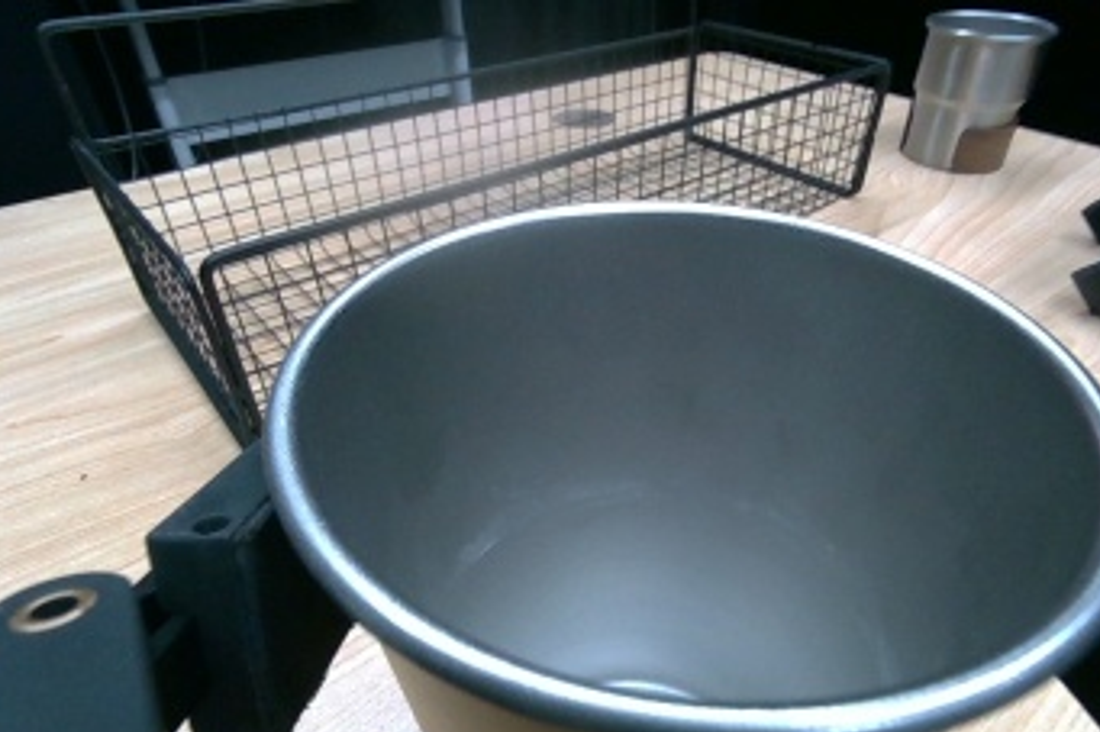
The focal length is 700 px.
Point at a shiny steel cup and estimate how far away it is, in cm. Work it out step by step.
Location: (982, 43)
Edges: (918, 79), (1023, 100)
Apparent size = √((1023 - 918)² + (100 - 79)²) = 107 px
True size ≈ 6.4 cm
Depth = focal length · true size / apparent size = 700 · 6.4 / 107 = 41.9 cm
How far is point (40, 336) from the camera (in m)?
0.307
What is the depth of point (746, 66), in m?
0.681
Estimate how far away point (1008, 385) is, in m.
0.084
